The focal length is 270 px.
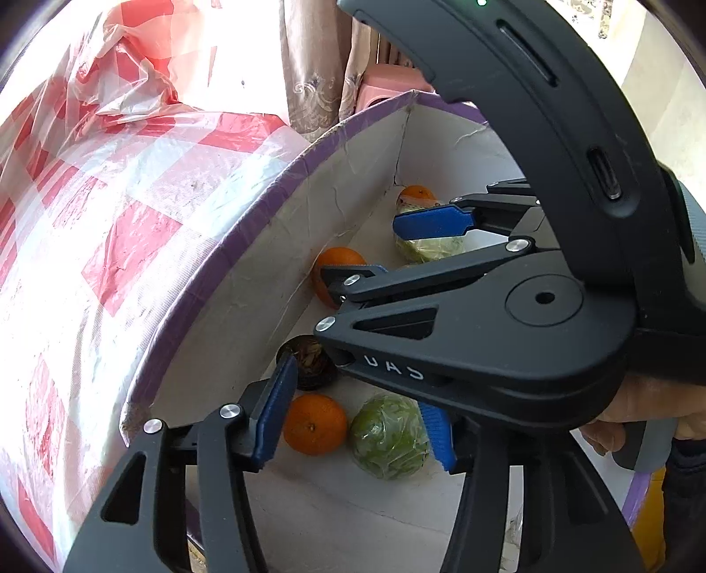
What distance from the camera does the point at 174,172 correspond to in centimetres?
12.7

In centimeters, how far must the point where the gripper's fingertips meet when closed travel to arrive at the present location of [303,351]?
5.4

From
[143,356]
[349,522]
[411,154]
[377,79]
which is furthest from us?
[377,79]

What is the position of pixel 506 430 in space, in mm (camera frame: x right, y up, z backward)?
(44, -40, -63)

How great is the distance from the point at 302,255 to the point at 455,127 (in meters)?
0.18

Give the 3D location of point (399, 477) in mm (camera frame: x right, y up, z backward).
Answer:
(29, -117, -142)

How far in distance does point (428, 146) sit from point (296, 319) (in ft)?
0.65

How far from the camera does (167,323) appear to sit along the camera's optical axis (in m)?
0.08

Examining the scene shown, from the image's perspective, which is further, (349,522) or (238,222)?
(349,522)

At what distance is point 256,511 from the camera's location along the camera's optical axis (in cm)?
13.5

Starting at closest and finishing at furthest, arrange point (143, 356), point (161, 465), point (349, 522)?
1. point (161, 465)
2. point (143, 356)
3. point (349, 522)

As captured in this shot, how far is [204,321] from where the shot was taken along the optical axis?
0.10m

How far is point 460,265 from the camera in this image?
7.5 centimetres

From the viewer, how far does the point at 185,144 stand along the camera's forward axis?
0.14m

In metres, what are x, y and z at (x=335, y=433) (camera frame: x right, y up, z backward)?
(-0.012, -0.084, -0.147)

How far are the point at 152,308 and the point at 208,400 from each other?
0.06m

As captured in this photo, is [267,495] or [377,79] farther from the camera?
[377,79]

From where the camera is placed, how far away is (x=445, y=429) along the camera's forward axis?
72mm

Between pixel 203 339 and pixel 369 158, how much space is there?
170 millimetres

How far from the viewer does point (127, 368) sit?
0.08 meters

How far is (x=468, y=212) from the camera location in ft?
0.42

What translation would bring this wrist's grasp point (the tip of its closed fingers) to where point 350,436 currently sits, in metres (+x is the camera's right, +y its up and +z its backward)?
(-0.003, -0.056, -0.025)

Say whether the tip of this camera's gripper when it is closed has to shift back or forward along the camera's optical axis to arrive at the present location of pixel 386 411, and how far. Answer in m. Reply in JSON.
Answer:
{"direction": "forward", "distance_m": 0.021}

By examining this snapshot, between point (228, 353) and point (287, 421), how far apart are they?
2.22 inches

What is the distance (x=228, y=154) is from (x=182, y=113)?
0.10 metres

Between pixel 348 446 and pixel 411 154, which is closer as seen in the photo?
pixel 348 446

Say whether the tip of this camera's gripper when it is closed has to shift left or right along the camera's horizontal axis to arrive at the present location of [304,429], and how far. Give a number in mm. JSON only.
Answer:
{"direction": "left", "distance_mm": 29}
